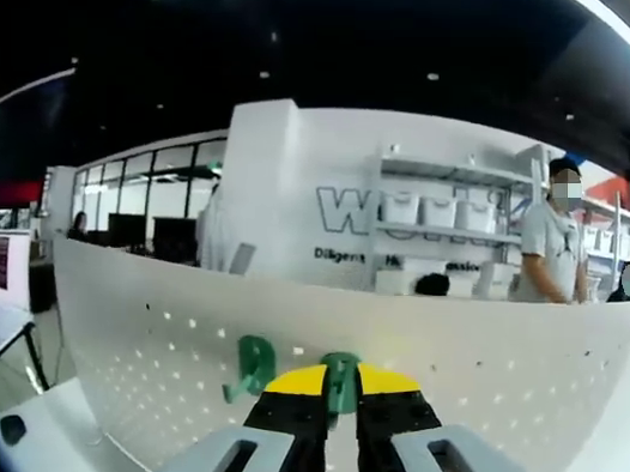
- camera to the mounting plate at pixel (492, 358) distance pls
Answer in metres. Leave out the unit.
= 0.107
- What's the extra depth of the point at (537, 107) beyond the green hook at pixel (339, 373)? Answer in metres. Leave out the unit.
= 1.441
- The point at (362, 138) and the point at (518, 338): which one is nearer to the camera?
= point at (518, 338)
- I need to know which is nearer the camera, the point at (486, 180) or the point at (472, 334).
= point at (472, 334)
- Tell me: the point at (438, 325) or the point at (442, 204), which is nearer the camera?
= point at (438, 325)
